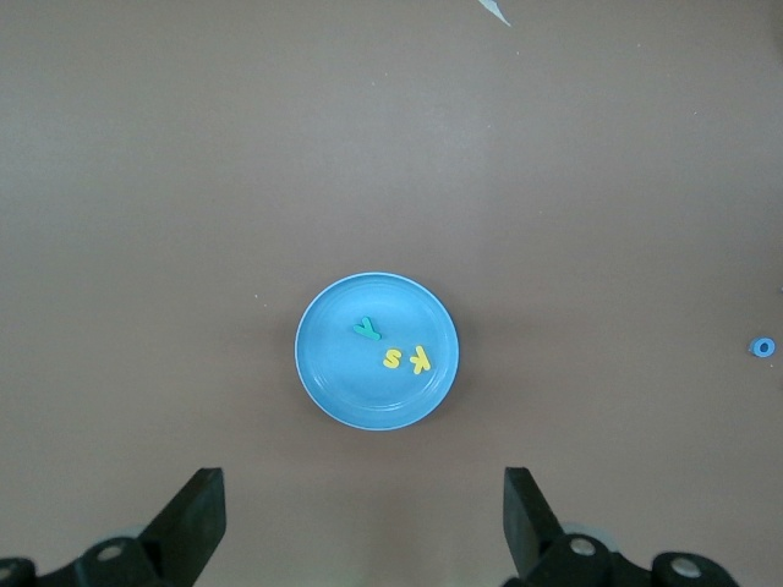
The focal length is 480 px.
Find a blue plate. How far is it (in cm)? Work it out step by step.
Pixel: (376, 351)
Opposite edges: (295, 351), (458, 351)
Span in the image = 458 - 295 = 163 px
True span ~ 19.8 cm
Depth = focal length * true span / span in the image = 480 * 19.8 / 163 = 58.3 cm
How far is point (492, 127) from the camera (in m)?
0.548
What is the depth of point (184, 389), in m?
0.616
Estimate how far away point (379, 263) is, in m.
0.579
